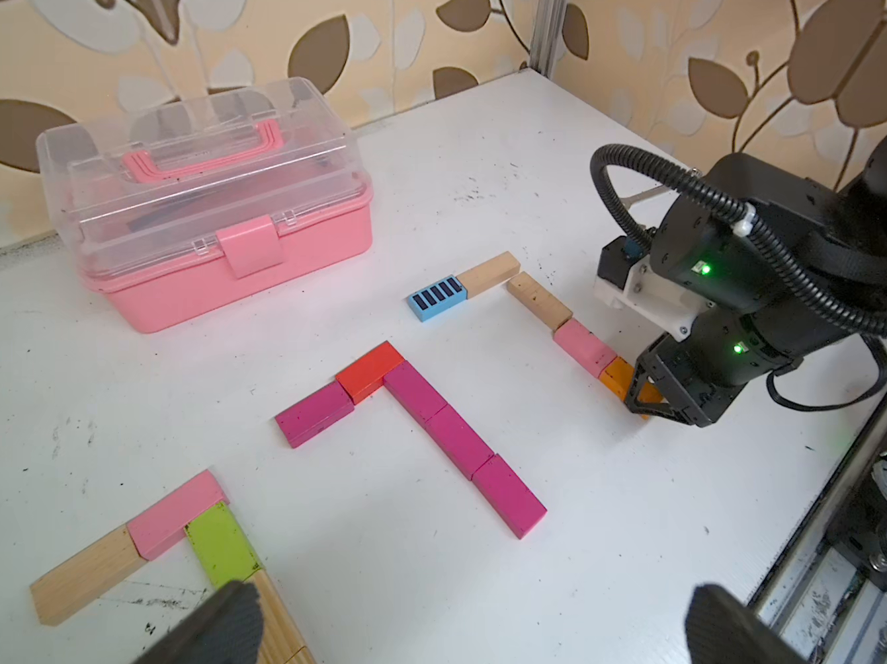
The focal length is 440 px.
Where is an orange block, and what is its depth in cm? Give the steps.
Pixel: (361, 376)
Endpoints: (345, 390), (396, 350)
Size in pixels = √((396 - 345)² + (390 - 350)²) = 65 px
Actual size ≈ 5.8 cm
Distance from the camera = focal length × actual size / size in pixels = 440 × 5.8 / 65 = 39.3 cm
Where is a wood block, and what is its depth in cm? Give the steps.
Pixel: (83, 577)
Endpoints: (71, 557), (98, 596)
Size in pixels = √((98 - 71)² + (596 - 557)²) = 47 px
Actual size ≈ 3.3 cm
Distance from the camera = focal length × actual size / size in pixels = 440 × 3.3 / 47 = 30.9 cm
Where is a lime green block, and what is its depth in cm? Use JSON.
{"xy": [215, 536], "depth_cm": 31.8}
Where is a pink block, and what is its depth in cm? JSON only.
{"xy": [158, 525], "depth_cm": 31.9}
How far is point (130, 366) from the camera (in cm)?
40.3
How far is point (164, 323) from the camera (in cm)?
42.2
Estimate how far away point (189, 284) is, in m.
0.407
